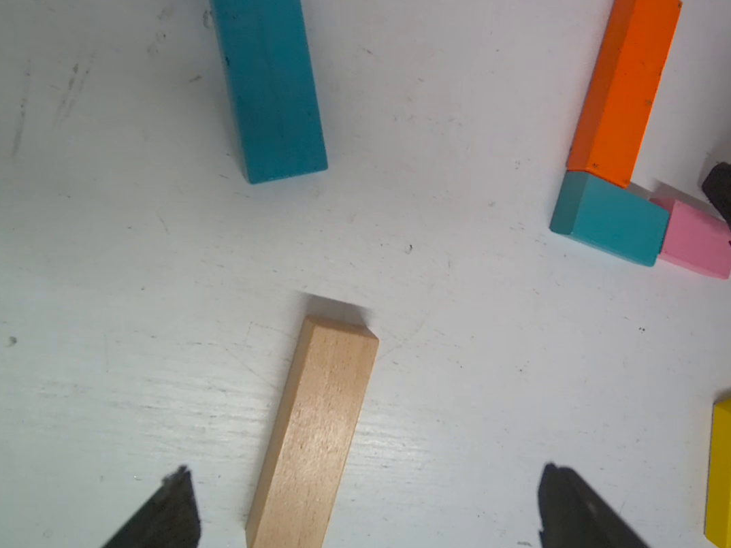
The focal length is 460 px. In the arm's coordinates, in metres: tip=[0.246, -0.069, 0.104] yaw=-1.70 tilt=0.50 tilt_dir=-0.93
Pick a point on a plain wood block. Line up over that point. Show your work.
Plain wood block: at (331, 367)
Spot straight below the gripper: (295, 344)
Gap right in the image ~ 0.012 m
Gap up in the image ~ -0.008 m
Image right, in the arm's axes = (cos(yaw), sin(yaw)) = (cos(-1.70), sin(-1.70)) = (-0.129, -0.992)
Image up, in the arm's axes = (-sin(yaw), cos(yaw)) = (0.992, -0.129)
Move = gap right * image right + gap up * image up = 0.012 * (-0.129, -0.992) + (-0.008) * (0.992, -0.129) = (-0.009, -0.011) m
Target = tip + move = (0.246, -0.069) + (-0.009, -0.011) = (0.237, -0.080) m
Length of the move = sqrt((-0.009)**2 + (-0.011)**2) = 0.014 m
Lined up already (within 0.02 m)? 0.014 < 0.02, so yes
